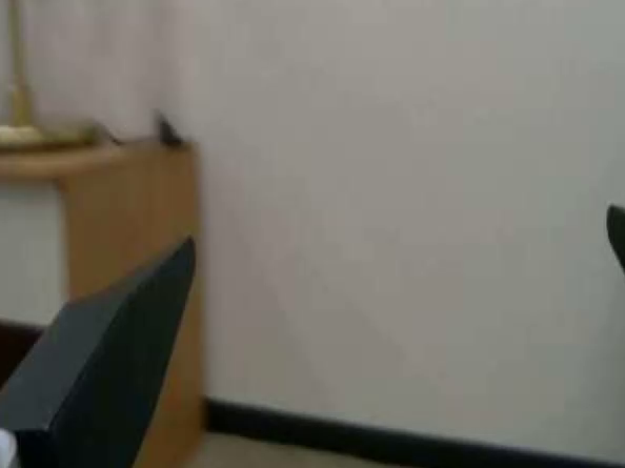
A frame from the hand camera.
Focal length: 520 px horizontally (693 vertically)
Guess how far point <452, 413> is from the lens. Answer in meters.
about 0.902 m
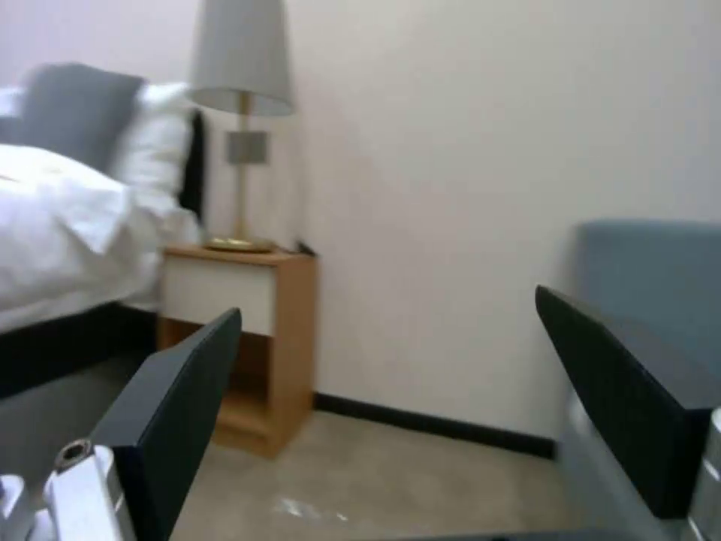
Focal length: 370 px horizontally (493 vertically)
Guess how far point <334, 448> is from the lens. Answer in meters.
about 1.127 m
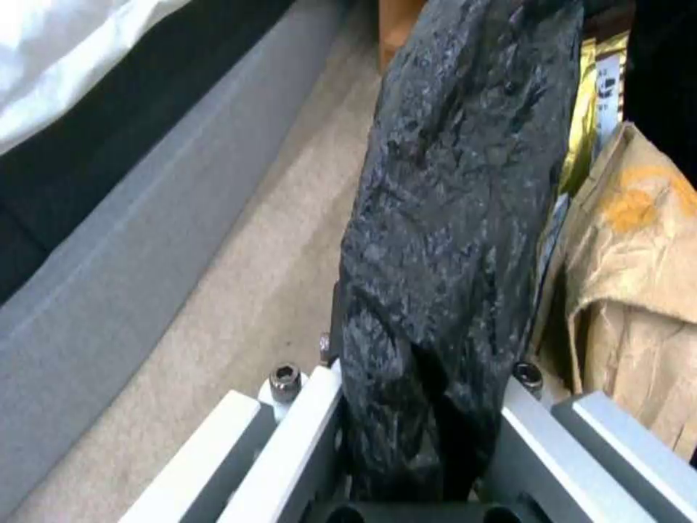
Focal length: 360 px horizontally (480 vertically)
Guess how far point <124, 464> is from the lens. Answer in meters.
about 0.495 m
